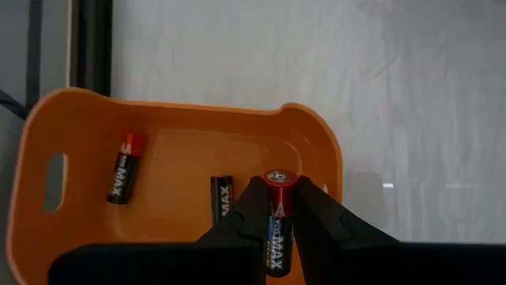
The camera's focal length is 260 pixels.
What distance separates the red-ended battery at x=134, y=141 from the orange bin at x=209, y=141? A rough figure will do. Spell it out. two inches
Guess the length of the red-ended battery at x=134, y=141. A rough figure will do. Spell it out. two inches
